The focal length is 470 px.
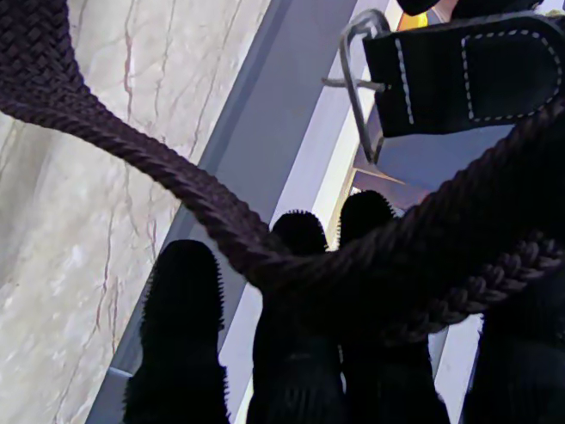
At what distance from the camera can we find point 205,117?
1.460ft

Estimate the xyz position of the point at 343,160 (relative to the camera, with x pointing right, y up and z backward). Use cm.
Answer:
(5.7, 4.7, -42.5)

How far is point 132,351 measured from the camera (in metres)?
0.428

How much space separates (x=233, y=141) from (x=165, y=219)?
0.094 metres

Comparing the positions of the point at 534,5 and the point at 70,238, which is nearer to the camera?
the point at 534,5

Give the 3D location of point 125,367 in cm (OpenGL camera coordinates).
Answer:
(-12.6, -12.9, -42.7)

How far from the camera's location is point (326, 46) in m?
0.466

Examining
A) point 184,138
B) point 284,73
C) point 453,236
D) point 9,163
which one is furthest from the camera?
point 284,73

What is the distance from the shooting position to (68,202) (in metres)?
0.300

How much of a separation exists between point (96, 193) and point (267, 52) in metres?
0.238

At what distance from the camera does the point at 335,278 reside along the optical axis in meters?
0.095

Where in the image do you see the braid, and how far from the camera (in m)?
(432, 272), 0.089 m

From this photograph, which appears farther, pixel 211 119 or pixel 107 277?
pixel 211 119

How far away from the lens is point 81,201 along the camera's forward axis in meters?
0.313

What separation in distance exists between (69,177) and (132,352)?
193mm

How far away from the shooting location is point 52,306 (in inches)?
12.72

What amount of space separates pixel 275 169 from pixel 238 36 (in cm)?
12.9

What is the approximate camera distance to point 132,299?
0.425m
